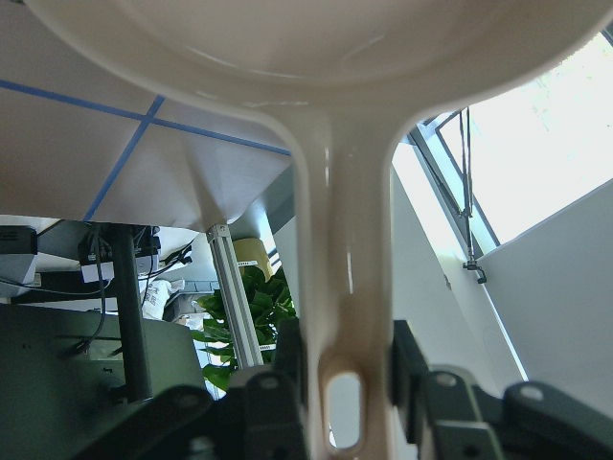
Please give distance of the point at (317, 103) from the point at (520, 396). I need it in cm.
10.8 cm
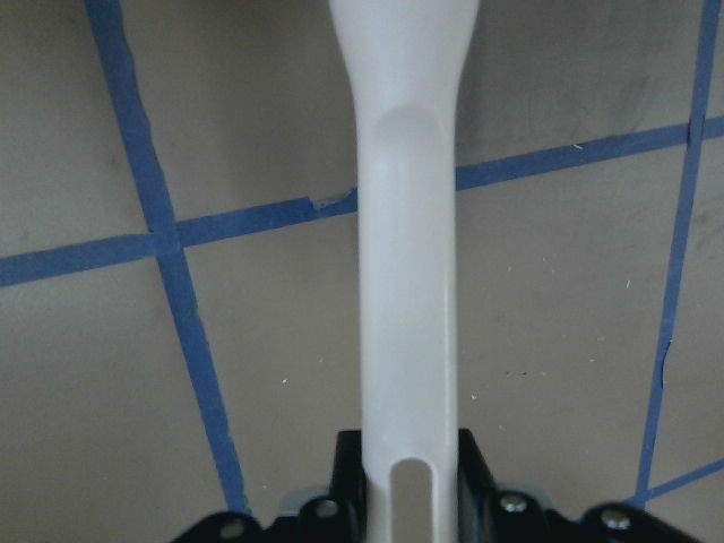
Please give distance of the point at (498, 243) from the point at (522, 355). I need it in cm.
6.6 cm
